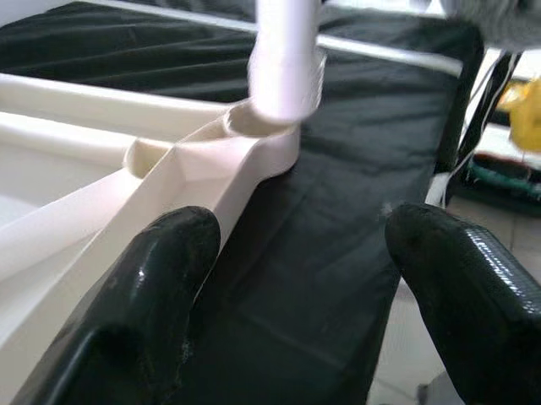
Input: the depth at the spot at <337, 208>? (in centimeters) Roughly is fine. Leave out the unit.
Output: 23
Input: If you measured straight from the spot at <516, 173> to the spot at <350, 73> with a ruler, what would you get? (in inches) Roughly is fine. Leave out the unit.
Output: 33
